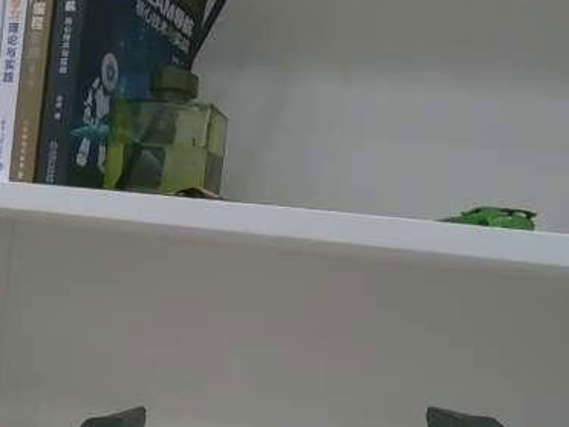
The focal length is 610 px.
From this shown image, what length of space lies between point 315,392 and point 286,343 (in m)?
0.056

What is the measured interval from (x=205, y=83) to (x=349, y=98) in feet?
0.484

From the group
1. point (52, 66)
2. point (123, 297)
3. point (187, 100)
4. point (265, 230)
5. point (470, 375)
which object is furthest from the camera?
point (123, 297)

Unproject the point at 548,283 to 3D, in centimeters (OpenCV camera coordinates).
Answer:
(24.3, 6.6, 55.9)

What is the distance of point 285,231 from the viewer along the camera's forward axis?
358mm

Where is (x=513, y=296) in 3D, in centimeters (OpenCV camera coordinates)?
(21.2, 7.7, 56.2)

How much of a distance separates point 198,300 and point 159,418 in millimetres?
129

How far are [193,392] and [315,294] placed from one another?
160mm

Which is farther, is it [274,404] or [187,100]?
[274,404]

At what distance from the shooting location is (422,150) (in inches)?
23.15

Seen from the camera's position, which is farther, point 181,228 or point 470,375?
point 470,375

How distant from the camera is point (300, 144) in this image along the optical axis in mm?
606

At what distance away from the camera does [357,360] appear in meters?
0.574

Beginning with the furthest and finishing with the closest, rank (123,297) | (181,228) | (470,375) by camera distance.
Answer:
(123,297) → (470,375) → (181,228)

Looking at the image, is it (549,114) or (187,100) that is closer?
(187,100)

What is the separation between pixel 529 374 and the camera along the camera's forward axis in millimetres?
552

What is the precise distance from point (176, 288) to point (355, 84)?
269 mm

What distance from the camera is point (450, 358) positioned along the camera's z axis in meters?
0.563

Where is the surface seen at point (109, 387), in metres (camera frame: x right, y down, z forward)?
(-0.184, 0.183, 0.606)

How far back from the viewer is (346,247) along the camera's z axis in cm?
36.4

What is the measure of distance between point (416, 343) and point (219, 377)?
0.647ft

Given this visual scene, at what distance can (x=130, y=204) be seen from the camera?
1.224ft

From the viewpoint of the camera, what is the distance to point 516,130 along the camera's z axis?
577 millimetres
